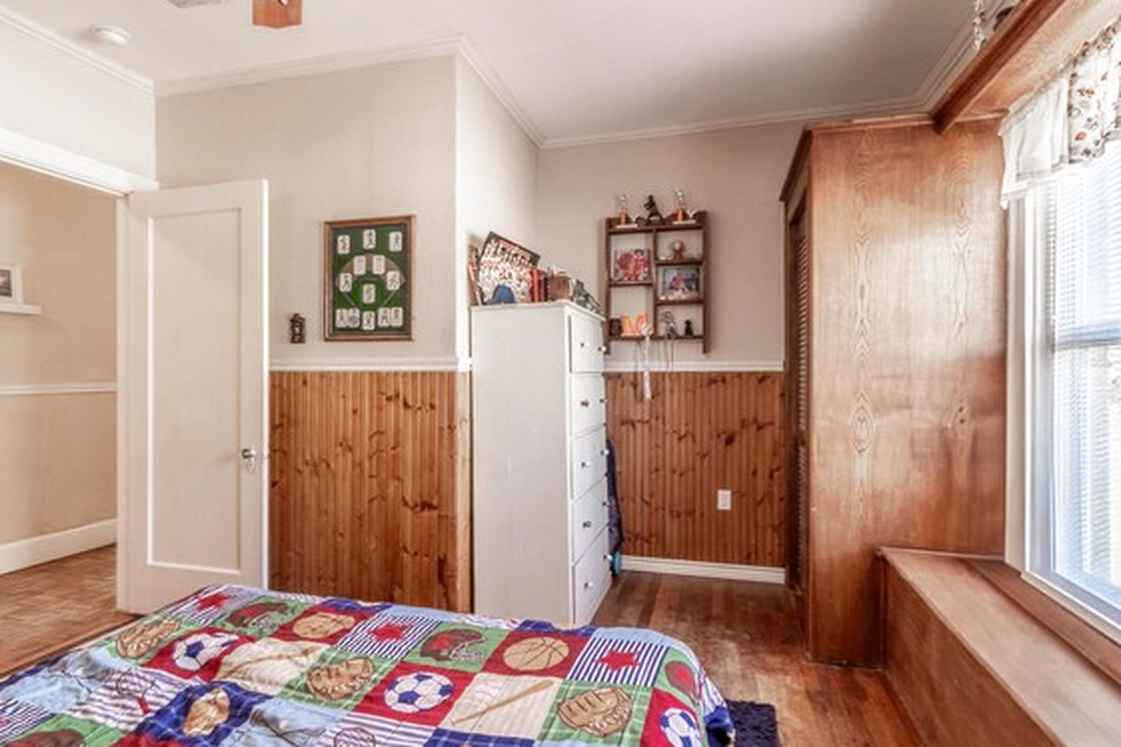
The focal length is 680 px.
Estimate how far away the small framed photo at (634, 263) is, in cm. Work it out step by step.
Edges: (612, 265), (650, 265)
True size ~ 22.9 cm
Apparent size = 650 - 612 = 38 px
Distance = focal length * true size / apparent size = 680 * 22.9 / 38 = 409.8 cm
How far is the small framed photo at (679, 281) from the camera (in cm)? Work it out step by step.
Edges: (656, 283), (702, 283)
True size ~ 27.0 cm
Apparent size = 702 - 656 = 46 px
Distance = focal length * true size / apparent size = 680 * 27.0 / 46 = 399.1 cm
